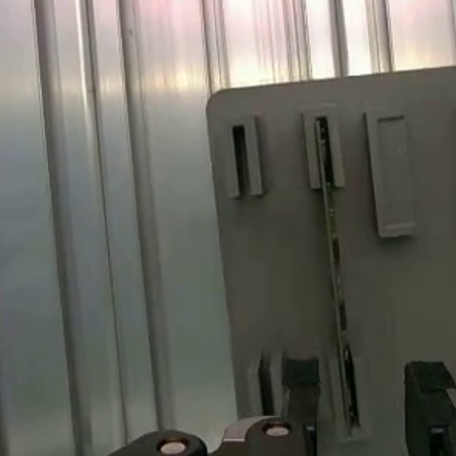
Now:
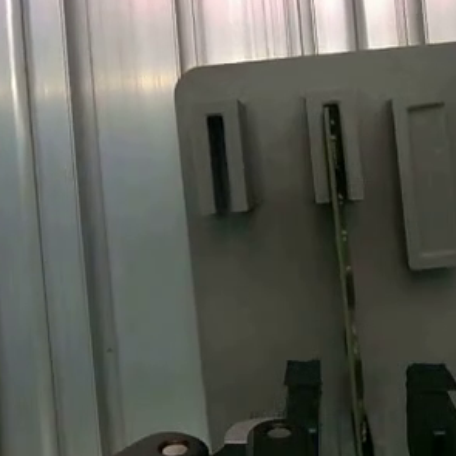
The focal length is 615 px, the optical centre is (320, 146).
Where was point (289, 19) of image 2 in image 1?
[290, 51]
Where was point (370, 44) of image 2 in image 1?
[350, 69]
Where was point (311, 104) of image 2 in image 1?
[307, 117]
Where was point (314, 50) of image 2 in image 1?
[309, 74]
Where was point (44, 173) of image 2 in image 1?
[108, 168]
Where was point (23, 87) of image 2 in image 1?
[92, 102]
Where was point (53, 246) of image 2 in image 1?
[115, 222]
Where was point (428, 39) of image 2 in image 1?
[394, 65]
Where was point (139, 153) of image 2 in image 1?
[179, 152]
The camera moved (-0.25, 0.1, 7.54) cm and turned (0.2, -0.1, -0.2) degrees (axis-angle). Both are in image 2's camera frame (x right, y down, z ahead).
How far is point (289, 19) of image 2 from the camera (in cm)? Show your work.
In image 1: (290, 51)
Lens distortion: small
Corrected for the turn = (290, 51) rotated by (-0.2, 0.1, 0.2) degrees = (291, 53)
Parallax in y = 53 - 19 = 34 px
Pixels from centre = 53 - 146 = -93 px
Depth = (focal length * move down - pixels from centre * move ahead) / parallax = (615 * 0.1 - (-93) * 7.54) / 34 = (61.5 - (-701.22)) / 34 = 762.72 / 34 = 22.4 cm
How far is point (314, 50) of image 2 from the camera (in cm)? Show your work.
In image 1: (309, 74)
Lens distortion: small
Corrected for the turn = (309, 74) rotated by (-0.2, 0.1, 0.2) degrees = (310, 76)
Parallax in y = 76 - 50 = 26 px
Pixels from centre = 76 - 146 = -70 px
Depth = (focal length * move down - pixels from centre * move ahead) / parallax = (615 * 0.1 - (-70) * 7.54) / 26 = (61.5 - (-527.8)) / 26 = 589.3 / 26 = 22.7 cm
